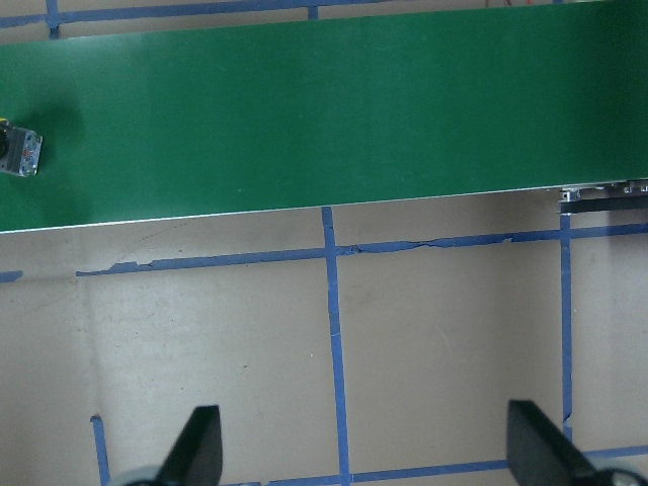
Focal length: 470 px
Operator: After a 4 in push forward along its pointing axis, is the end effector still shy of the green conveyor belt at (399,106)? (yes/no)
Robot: Yes
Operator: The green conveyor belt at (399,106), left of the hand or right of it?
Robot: right
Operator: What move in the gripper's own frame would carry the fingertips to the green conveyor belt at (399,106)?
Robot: 1.9 in right; 5.7 in up; 9.6 in forward
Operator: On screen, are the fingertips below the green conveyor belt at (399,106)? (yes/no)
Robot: Yes
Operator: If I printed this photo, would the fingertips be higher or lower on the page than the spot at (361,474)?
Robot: Higher
